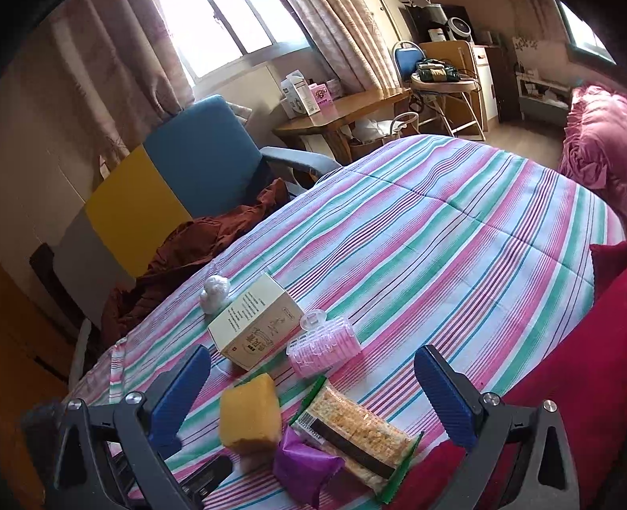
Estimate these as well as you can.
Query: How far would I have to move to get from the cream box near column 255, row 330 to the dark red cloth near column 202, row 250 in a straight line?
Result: 38.8 cm.
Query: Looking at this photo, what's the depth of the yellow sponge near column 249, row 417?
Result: 17.5 cm.
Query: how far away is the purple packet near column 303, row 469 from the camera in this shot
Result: 12.9 cm.
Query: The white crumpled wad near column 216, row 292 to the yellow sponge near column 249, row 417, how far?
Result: 20.3 cm.
